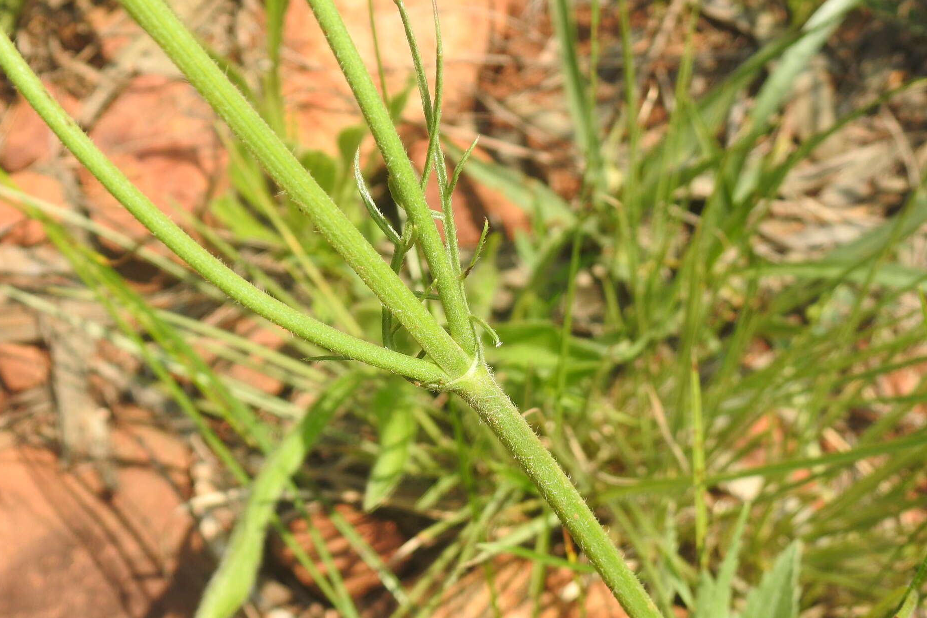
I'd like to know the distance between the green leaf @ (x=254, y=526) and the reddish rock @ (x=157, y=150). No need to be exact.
11 cm.
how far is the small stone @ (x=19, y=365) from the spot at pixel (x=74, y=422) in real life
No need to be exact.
2 cm.
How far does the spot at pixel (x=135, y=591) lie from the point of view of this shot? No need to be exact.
24 cm.
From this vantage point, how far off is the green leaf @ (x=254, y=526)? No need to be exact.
21 cm.
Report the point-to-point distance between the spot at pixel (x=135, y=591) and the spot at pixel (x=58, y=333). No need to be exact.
7 cm.
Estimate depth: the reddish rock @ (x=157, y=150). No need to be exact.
29 cm.
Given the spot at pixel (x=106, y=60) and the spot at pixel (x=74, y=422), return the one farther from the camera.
The spot at pixel (x=106, y=60).
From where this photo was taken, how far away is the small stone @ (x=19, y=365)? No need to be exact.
28 cm.
